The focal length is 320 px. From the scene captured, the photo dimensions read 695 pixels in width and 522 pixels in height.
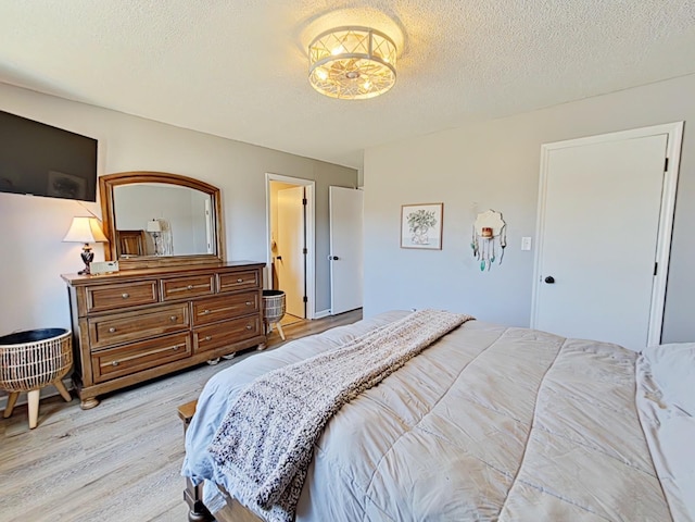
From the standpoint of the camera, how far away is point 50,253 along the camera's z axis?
100.0 inches

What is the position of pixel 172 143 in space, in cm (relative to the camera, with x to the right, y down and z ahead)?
(-175, -117, 317)

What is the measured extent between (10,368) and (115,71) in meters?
2.05

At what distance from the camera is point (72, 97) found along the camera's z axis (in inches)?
98.0

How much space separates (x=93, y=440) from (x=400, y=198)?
3.32 metres

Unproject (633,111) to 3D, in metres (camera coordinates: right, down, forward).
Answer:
(2.09, -1.09, 2.32)

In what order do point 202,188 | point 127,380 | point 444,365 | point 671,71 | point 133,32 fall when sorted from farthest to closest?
point 202,188, point 127,380, point 671,71, point 133,32, point 444,365

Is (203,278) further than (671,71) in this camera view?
Yes

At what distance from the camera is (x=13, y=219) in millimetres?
2361

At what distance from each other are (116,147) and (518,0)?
315 centimetres

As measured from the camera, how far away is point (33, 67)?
2033 millimetres

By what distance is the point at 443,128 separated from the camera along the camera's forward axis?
126 inches

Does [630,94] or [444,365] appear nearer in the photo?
[444,365]

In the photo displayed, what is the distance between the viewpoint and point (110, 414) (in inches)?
90.6

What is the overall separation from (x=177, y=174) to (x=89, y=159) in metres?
0.74

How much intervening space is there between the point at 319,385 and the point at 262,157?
3.44m

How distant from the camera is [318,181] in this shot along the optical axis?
469cm

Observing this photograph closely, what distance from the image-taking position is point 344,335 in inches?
67.6

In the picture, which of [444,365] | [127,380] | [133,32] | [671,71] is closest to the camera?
[444,365]

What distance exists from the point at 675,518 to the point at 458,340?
3.50 feet

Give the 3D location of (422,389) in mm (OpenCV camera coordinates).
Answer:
(281, 480, 1185)

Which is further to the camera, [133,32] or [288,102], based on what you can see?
[288,102]

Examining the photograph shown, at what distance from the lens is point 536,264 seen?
9.12 ft
